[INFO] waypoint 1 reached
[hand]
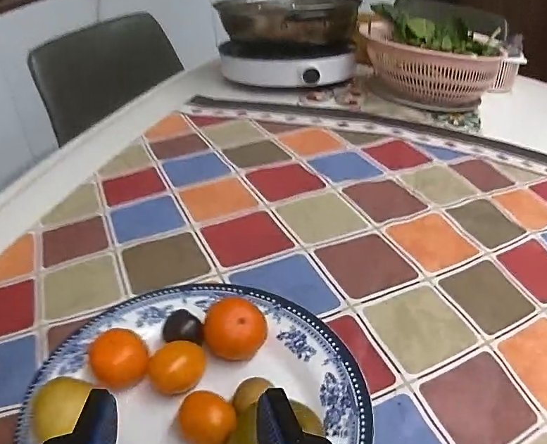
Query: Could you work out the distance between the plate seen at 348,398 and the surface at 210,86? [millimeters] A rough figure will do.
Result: About 641 mm.
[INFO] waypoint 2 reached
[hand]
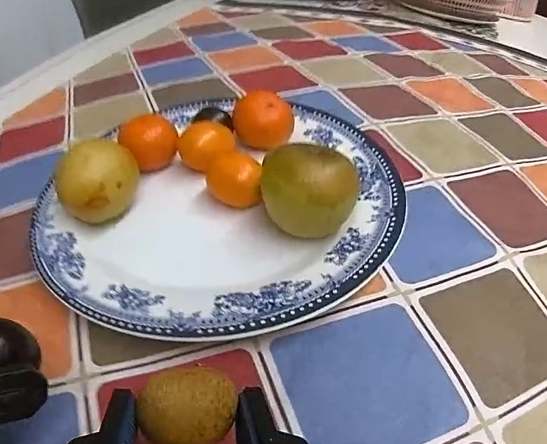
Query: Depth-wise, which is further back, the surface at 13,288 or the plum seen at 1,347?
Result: The surface at 13,288.
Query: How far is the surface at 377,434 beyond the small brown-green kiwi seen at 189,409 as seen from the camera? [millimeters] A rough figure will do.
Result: About 54 mm.
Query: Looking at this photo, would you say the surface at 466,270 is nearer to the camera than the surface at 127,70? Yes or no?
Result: Yes.
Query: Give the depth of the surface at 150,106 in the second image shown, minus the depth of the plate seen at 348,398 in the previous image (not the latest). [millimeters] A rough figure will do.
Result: 126 mm.
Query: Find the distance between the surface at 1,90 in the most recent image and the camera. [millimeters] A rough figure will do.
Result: About 455 mm.
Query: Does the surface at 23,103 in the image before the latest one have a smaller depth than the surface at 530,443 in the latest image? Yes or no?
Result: No.
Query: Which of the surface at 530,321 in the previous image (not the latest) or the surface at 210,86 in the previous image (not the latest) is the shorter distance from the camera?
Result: The surface at 530,321 in the previous image (not the latest).
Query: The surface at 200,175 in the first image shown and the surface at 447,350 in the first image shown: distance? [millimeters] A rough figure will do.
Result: About 322 mm.
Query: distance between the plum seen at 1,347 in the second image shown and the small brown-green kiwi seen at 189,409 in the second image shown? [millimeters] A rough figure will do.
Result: About 64 mm.
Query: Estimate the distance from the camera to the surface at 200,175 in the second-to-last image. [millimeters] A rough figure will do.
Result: About 485 mm.
